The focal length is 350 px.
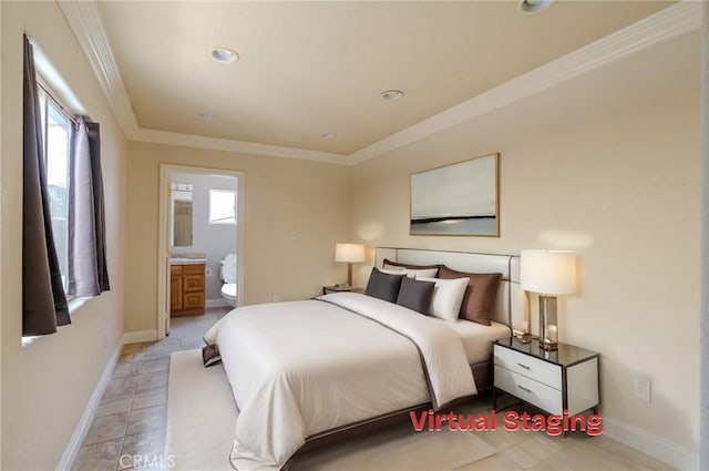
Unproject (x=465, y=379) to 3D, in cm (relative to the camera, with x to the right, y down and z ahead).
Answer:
(75, 97, 236)

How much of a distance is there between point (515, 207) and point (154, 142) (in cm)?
410

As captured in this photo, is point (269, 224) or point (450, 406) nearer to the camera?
point (450, 406)

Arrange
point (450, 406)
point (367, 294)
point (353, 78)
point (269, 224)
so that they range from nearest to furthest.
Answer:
point (450, 406) → point (353, 78) → point (367, 294) → point (269, 224)

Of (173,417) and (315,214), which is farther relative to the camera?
(315,214)

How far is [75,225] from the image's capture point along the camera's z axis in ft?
7.14

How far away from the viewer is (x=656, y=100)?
2.08 m

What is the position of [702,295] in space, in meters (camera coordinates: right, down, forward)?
(0.63, 0.11, 0.63)

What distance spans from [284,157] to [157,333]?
9.11ft

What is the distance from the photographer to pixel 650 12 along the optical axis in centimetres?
198

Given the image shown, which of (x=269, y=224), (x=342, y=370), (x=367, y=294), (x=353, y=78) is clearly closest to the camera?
(x=342, y=370)

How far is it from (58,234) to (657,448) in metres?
3.74

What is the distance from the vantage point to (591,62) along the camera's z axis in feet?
7.74

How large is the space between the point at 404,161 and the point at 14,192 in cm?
360

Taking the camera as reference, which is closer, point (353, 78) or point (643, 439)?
point (643, 439)

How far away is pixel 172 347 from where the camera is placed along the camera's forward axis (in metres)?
3.98

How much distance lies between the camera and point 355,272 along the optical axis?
204 inches

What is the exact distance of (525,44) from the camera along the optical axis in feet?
7.59

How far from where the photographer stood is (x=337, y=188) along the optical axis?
17.7 ft

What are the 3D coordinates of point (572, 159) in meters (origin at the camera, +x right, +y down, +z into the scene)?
(1.55, -0.54, 2.50)

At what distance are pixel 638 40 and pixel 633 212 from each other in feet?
3.41

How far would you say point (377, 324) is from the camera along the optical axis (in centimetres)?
272

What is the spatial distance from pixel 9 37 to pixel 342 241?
14.5ft
